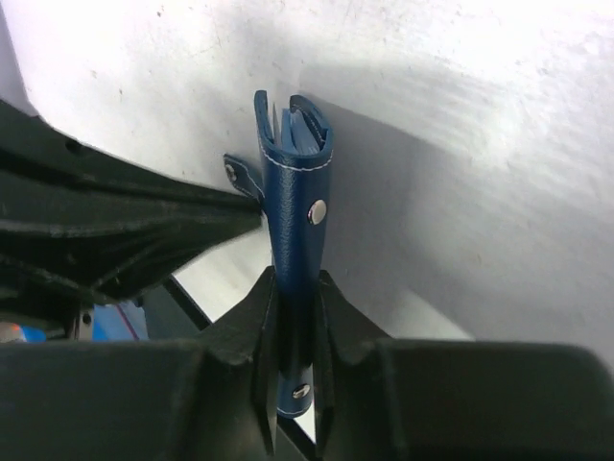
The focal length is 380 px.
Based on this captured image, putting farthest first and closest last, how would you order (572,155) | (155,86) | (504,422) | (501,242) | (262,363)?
(155,86) → (501,242) → (572,155) → (262,363) → (504,422)

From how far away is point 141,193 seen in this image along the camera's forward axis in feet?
0.505

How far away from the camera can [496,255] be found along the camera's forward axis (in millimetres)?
120

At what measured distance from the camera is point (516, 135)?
104 mm

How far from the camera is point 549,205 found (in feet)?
0.342

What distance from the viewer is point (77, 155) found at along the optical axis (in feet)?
0.477

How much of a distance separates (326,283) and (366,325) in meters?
0.035

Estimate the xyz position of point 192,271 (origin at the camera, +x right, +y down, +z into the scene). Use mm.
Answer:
(-92, 34, 310)

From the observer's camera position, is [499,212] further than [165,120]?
No

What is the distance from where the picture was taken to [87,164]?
0.145m

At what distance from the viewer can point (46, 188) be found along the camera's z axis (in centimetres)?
13.1

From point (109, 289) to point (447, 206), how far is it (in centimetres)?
14.8

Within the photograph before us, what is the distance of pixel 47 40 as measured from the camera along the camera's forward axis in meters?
0.383

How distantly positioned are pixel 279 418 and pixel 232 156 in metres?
0.200

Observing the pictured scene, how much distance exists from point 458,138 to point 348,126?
4.3cm

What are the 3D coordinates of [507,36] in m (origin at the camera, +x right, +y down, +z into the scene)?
(0.053, -0.050, 0.098)

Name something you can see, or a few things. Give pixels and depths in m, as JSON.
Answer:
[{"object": "card holder", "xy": [295, 192], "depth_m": 0.100}]

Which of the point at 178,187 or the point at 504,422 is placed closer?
the point at 504,422
